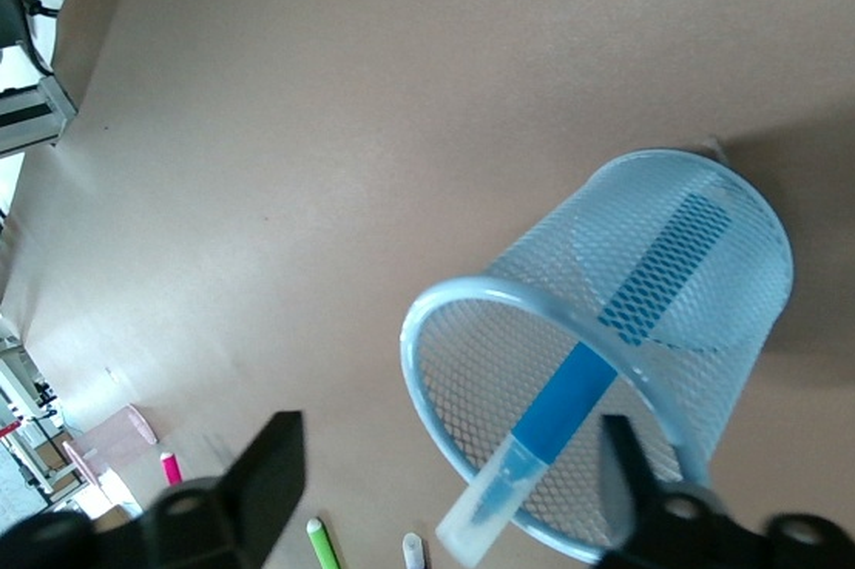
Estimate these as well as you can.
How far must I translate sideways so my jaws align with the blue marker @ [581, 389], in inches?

right by 1.3

